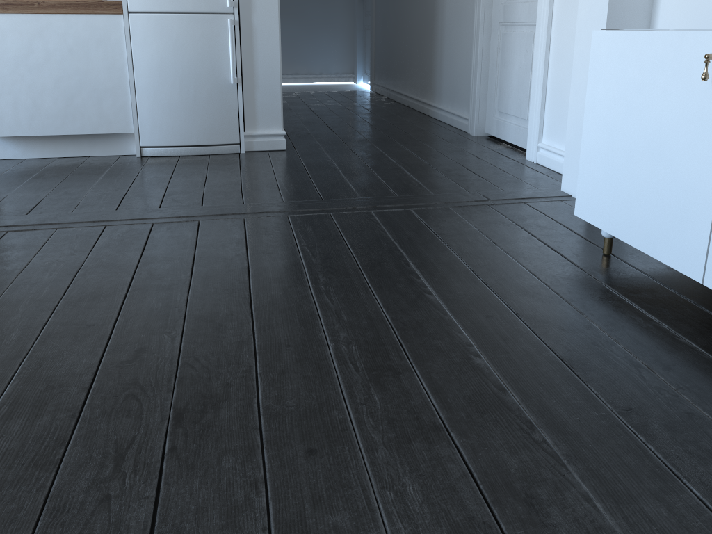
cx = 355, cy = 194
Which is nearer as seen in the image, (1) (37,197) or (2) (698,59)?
(2) (698,59)

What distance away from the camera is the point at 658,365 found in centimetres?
138

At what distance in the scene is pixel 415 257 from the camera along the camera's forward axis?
6.67ft

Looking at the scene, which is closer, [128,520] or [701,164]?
[128,520]

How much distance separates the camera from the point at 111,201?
268 cm

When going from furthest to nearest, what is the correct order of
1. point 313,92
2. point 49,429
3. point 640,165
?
point 313,92 → point 640,165 → point 49,429

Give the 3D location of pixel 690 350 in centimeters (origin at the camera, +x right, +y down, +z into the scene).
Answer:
(79, 37, 145)

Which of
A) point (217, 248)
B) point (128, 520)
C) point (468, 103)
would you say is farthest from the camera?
point (468, 103)

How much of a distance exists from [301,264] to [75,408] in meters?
0.87

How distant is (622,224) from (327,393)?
107 centimetres

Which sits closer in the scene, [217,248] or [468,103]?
[217,248]

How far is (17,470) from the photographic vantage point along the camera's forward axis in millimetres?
1050

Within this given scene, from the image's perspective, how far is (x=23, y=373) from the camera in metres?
1.35

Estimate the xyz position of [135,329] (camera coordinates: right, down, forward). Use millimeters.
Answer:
(-554, 342, 1541)

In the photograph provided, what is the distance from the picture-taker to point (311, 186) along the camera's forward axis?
2937 mm

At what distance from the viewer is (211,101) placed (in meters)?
3.58

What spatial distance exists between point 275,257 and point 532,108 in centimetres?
203

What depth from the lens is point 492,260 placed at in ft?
6.60

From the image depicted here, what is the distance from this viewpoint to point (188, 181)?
3.03m

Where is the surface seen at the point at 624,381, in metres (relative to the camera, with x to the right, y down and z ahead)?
(0.58, 0.40, 1.32)

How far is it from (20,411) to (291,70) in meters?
7.54

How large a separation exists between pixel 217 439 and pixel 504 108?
3283mm

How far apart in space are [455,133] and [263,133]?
1.44 meters
